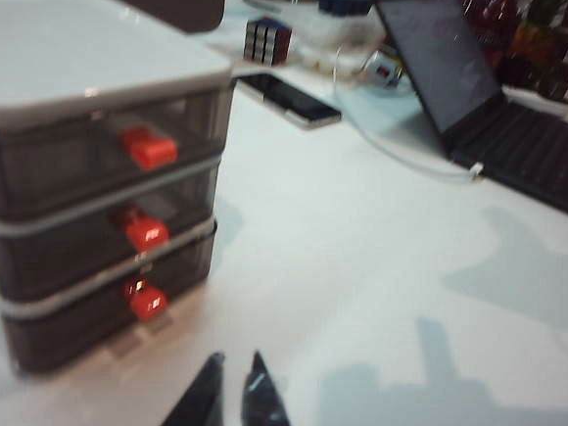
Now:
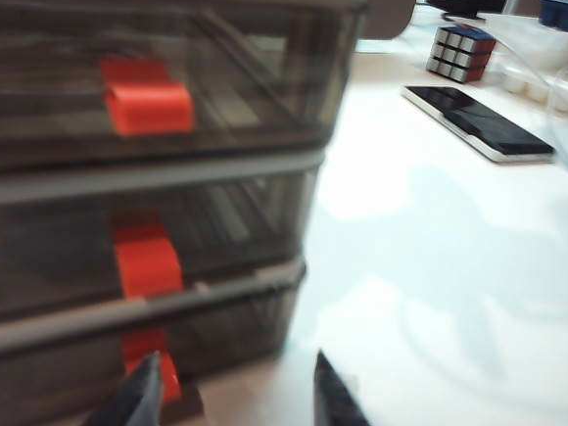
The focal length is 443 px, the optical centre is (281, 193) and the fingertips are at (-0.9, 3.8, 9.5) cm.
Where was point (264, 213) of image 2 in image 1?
[183, 194]
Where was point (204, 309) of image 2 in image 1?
[167, 257]
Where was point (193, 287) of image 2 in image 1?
[162, 244]
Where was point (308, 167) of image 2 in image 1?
[214, 164]
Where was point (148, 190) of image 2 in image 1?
[142, 193]
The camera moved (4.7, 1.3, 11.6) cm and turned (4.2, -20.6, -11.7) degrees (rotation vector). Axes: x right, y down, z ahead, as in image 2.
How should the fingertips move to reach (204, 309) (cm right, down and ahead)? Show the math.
In image 1: (167, 257)
Lens distortion: small
Corrected for the turn = (167, 257) rotated by (-4.2, 20.6, 11.7) degrees = (314, 280)
Shift in x = 314 - 204 = 110 px
Pixels from centre = 314 - 281 = 33 px
Depth = (focal length × move right - pixels from centre × move ahead) / shift = (443 × 4.7 - 33 × 11.6) / 110 = (2082.1 - 382.8) / 110 = 1699.3 / 110 = 15.4 cm
Right of the camera = (x - centre x) × depth / focal length = (204 - 281) × 15.4 / 443 = -2.7 cm
Down from the camera = (y - centre y) × depth / focal length = (309 - 193) × 15.4 / 443 = 4.0 cm
From the fingertips = (right, down, depth) - fingertips = (-2.7, 4.0, 15.4) - (-0.9, 3.8, 9.5) = (-1.8, 0.2, 5.9) cm
Between the fingers? no
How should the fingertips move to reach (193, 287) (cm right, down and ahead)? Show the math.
In image 1: (162, 244)
Lens distortion: small
Corrected for the turn = (162, 244) rotated by (-4.2, 20.6, 11.7) degrees = (312, 266)
Shift in x = 312 - 193 = 119 px
Pixels from centre = 312 - 281 = 31 px
Depth = (focal length × move right - pixels from centre × move ahead) / shift = (443 × 4.7 - 31 × 11.6) / 119 = (2082.1 - 359.6) / 119 = 1722.5 / 119 = 14.5 cm
Right of the camera = (x - centre x) × depth / focal length = (193 - 281) × 14.5 / 443 = -2.9 cm
Down from the camera = (y - centre y) × depth / focal length = (287 - 193) × 14.5 / 443 = 3.1 cm
From the fingertips = (right, down, depth) - fingertips = (-2.9, 3.1, 14.5) - (-0.9, 3.8, 9.5) = (-2.0, -0.7, 5.0) cm
Between the fingers? no
